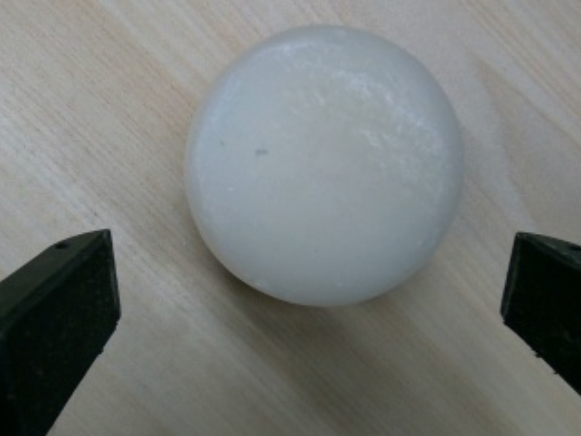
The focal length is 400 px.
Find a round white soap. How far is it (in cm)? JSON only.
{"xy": [325, 153], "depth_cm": 8.7}
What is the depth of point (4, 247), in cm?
12.4
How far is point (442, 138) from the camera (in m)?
0.089
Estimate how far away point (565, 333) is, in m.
0.072
